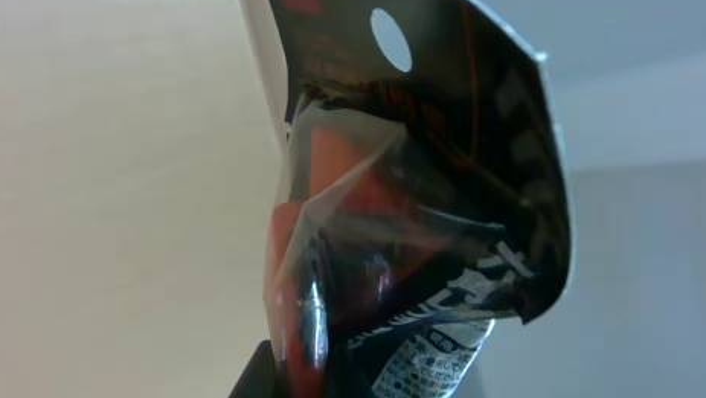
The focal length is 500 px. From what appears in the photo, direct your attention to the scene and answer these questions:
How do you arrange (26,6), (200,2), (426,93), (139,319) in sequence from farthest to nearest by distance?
(200,2) → (139,319) → (26,6) → (426,93)

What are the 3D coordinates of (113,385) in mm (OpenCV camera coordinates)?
(-199, 155, 396)

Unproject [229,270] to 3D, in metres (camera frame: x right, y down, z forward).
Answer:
(-0.117, 0.068, 0.460)

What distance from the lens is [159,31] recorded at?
1.369 ft

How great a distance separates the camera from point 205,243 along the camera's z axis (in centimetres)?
44.5

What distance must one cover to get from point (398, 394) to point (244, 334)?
15.35 inches

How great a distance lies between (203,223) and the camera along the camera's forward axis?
44.5 centimetres

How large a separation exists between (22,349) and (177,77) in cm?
25.5

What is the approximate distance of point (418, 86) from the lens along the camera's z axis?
102mm

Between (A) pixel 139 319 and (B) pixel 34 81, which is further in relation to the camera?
(A) pixel 139 319

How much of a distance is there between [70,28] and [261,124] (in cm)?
18.6

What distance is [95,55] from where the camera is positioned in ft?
1.262

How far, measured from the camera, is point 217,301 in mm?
453

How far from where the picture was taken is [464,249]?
0.102m

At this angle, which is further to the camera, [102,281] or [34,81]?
[102,281]

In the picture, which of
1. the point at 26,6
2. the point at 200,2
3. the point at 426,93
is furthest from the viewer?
the point at 200,2

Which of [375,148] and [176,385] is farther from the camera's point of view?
[176,385]

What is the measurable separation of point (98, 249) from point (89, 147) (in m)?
0.084

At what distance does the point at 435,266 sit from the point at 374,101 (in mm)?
38

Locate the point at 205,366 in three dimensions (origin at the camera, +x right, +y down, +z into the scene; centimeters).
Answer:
(-13.6, 15.3, 44.5)

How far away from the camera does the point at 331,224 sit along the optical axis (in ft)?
0.331

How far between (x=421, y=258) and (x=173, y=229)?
0.368 m

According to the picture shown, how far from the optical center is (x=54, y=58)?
1.198 ft
